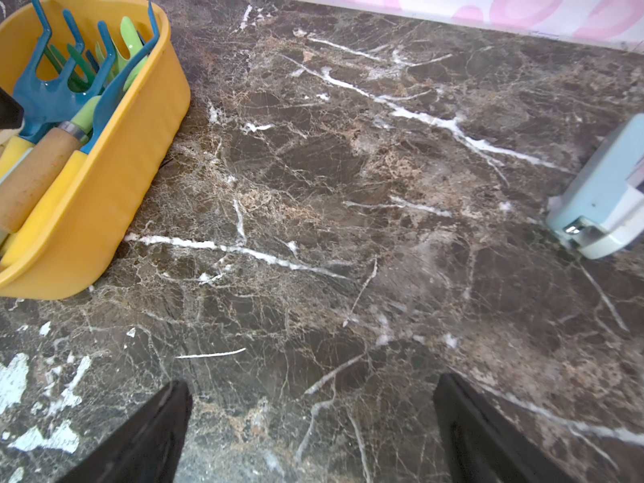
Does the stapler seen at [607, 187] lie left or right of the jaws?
Right

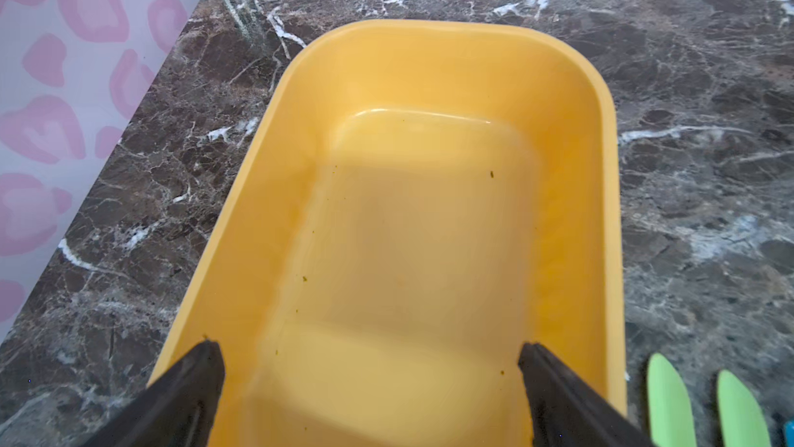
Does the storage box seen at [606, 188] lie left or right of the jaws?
Right

